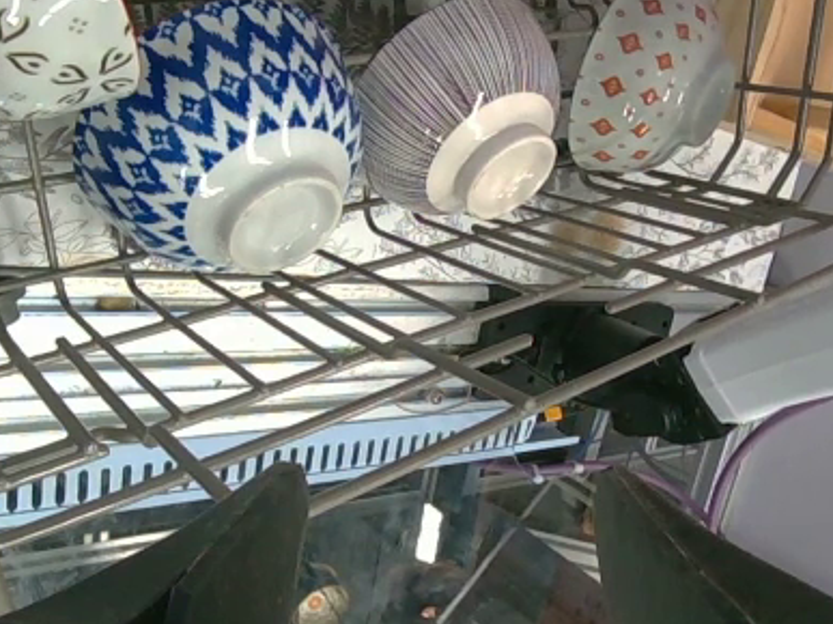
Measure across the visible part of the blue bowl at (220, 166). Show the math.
True span ≈ 10.7 cm
Edges: (146, 251), (322, 26)
Span in the image = √((322 − 146)² + (251 − 26)²) = 286 px
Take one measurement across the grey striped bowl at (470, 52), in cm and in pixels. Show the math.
True span ≈ 9.9 cm
Edges: (364, 169), (538, 24)
Span in the image = √((538 − 364)² + (169 − 24)²) = 226 px
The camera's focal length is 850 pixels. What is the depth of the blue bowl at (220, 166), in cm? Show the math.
Distance = focal length × true span ÷ span in the image = 850 × 10.7 ÷ 286 = 31.8 cm
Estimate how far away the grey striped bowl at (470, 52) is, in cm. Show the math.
Distance = focal length × true span ÷ span in the image = 850 × 9.9 ÷ 226 = 37.2 cm
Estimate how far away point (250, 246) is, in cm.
31.5
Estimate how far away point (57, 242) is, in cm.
38.5
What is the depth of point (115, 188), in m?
0.30
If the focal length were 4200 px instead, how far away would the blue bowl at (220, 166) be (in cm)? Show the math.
Distance = focal length × true span ÷ span in the image = 4200 × 10.7 ÷ 286 = 157.1 cm
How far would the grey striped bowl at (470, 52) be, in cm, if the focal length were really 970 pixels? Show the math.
Distance = focal length × true span ÷ span in the image = 970 × 9.9 ÷ 226 = 42.5 cm
